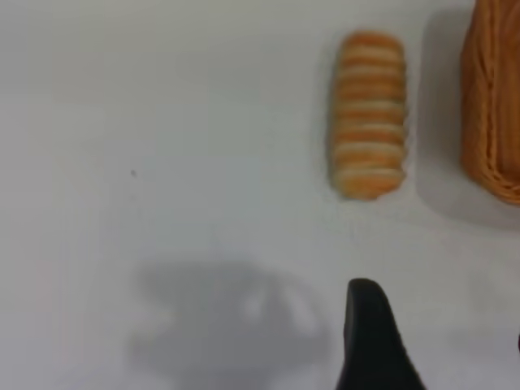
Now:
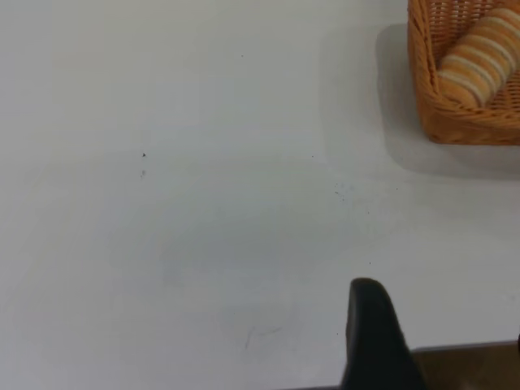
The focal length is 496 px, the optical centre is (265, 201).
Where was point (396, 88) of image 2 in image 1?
[439, 102]
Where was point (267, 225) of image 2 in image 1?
[272, 273]
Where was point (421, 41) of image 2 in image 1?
[484, 81]
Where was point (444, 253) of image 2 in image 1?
[461, 319]
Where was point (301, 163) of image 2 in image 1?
[316, 197]
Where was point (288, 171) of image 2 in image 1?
[300, 205]
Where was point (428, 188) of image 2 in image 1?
[456, 239]
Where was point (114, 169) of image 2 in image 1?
[100, 191]
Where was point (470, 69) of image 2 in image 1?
out of view
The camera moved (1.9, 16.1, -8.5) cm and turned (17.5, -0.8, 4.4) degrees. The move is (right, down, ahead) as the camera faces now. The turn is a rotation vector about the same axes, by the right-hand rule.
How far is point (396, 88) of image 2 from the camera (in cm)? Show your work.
In image 1: (439, 102)
Lens distortion: small
Corrected for the turn = (439, 102) rotated by (-17.5, 0.8, -4.4) degrees = (441, 242)
Shift in y = 242 - 88 = 154 px
Pixels from centre = 242 - 201 = 41 px
Depth = (focal length * move down - pixels from centre * move ahead) / shift = (496 * 16.1 - 41 * (-8.5)) / 154 = (7985.6 - (-348.5)) / 154 = 8334.1 / 154 = 54.1 cm
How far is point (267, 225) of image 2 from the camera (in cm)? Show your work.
In image 1: (272, 273)
Lens distortion: small
Corrected for the turn = (272, 273) rotated by (-17.5, 0.8, -4.4) degrees = (292, 439)
Shift in y = 439 - 225 = 214 px
Pixels from centre = 439 - 201 = 238 px
Depth = (focal length * move down - pixels from centre * move ahead) / shift = (496 * 16.1 - 238 * (-8.5)) / 214 = (7985.6 - (-2023)) / 214 = 10008.6 / 214 = 46.8 cm
